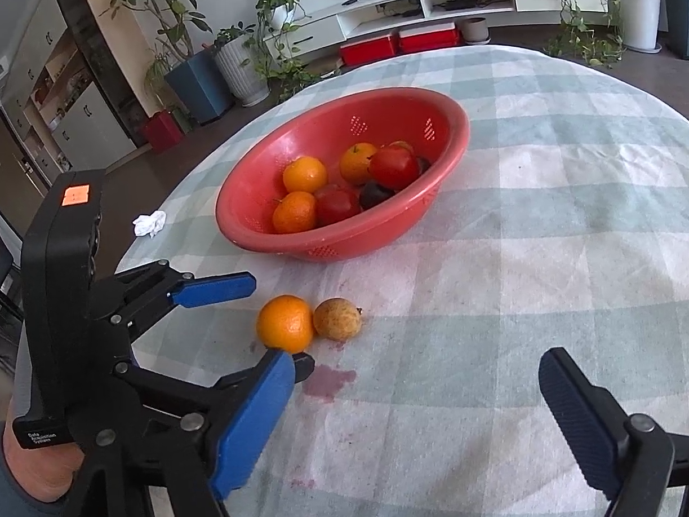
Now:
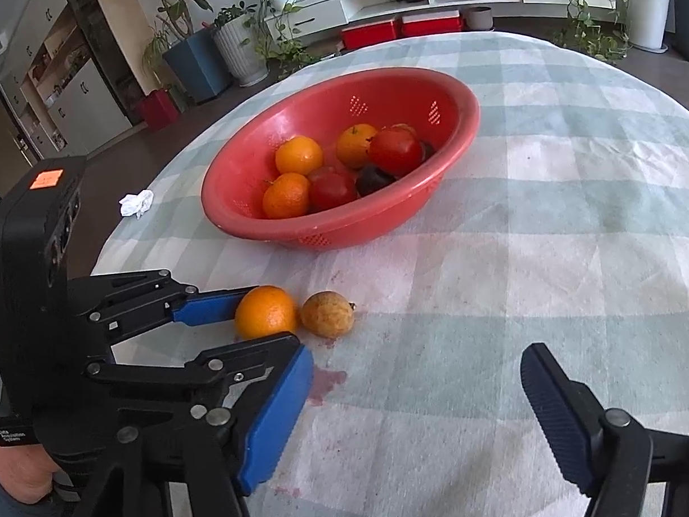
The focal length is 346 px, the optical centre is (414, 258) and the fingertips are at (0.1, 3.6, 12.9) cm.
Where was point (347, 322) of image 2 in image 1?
[355, 325]
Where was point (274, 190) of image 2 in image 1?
[283, 207]
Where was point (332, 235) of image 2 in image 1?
[339, 247]
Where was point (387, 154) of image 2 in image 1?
[386, 170]
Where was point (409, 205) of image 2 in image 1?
[408, 216]
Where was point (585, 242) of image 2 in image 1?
[573, 243]
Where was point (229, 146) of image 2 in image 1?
[238, 167]
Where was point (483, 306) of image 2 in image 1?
[479, 307]
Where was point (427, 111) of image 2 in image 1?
[422, 129]
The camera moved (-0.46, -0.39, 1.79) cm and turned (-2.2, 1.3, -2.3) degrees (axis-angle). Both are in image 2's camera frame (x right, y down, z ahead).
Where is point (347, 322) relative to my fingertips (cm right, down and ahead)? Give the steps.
In image 1: (355, 325)
Lens distortion: small
Without the rotation = (355, 325) rotated by (2.2, -1.3, 2.3) degrees = (345, 309)
Parallax in y = 309 - 322 = -13 px
Pixels from centre = 309 - 258 = 51 px
Depth = (focal length · move down - pixels from centre · move ahead) / parallax = (346 · (-0.39) - 51 · 1.79) / (-13) = (-134.94 - 91.29) / (-13) = -226.23 / (-13) = 17.4 cm
Right of the camera ≈ -3.5 cm
Down from the camera ≈ 3.3 cm
From the fingertips = (right, down, depth) - fingertips = (-3.5, 3.3, 17.4) - (0.1, 3.6, 12.9) = (-3.6, -0.3, 4.5) cm
Between the fingers? no
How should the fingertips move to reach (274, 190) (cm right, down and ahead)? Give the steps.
In image 1: (283, 207)
Lens distortion: small
Without the rotation = (283, 207) rotated by (2.2, -1.3, 2.3) degrees = (275, 187)
Parallax in y = 187 - 190 = -3 px, too small to triangulate
Depth ≈ 22.2 cm
Right of the camera ≈ -9.7 cm
Down from the camera ≈ -4.7 cm
From the fingertips = (right, down, depth) - fingertips = (-9.7, -4.7, 22.2) - (0.1, 3.6, 12.9) = (-9.8, -8.3, 9.3) cm
Between the fingers? no
